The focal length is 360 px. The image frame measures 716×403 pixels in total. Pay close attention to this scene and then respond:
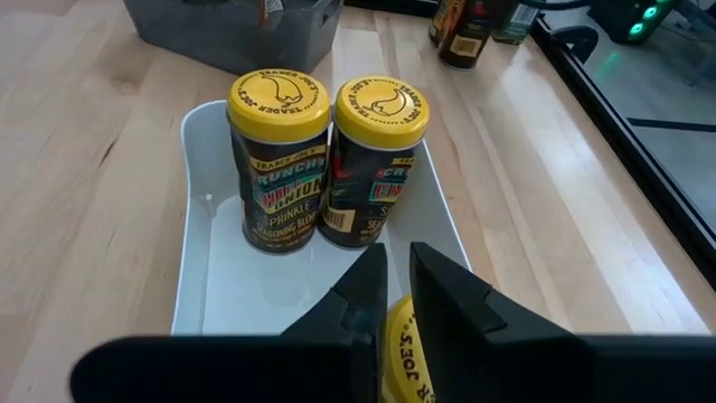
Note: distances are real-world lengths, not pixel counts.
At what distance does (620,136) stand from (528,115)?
97 mm

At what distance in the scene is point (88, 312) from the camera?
207 mm

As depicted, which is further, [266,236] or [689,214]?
[689,214]

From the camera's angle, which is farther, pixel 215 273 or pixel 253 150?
pixel 215 273

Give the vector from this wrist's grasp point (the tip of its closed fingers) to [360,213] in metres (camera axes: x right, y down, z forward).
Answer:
(-0.008, -0.011, 0.116)

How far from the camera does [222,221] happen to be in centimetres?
25.2

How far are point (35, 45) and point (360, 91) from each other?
1.130 ft

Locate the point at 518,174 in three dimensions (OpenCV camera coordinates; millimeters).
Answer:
(153, -25, 344)

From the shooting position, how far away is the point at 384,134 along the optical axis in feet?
0.576

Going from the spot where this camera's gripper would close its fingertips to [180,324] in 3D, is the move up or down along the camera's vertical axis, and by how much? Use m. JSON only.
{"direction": "down", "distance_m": 0.037}

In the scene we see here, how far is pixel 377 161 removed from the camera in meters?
0.188

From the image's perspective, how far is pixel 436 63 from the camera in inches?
17.39

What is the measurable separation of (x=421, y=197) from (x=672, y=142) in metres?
2.549

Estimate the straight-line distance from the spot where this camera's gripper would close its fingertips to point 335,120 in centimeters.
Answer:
10.1

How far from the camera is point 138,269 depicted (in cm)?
22.7

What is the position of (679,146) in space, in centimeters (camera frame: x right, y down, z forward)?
(181.6, -30.7, 202.6)

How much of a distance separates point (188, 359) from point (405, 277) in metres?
0.214

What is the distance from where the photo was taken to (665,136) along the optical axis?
6.786 ft

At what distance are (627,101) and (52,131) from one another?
9.206 feet

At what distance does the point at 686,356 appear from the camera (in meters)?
0.035

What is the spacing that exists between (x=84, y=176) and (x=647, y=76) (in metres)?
3.269

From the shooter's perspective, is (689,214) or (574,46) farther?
(574,46)

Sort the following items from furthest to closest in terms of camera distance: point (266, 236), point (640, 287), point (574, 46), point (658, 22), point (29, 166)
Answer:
point (658, 22) → point (574, 46) → point (640, 287) → point (29, 166) → point (266, 236)

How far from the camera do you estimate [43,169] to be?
258 millimetres

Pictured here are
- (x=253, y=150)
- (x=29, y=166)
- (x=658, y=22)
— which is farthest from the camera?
(x=658, y=22)

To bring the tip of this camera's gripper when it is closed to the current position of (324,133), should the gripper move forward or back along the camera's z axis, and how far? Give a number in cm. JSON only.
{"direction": "forward", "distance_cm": 7.3}

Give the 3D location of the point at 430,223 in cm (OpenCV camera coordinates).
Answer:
(4.2, 1.3, 20.7)
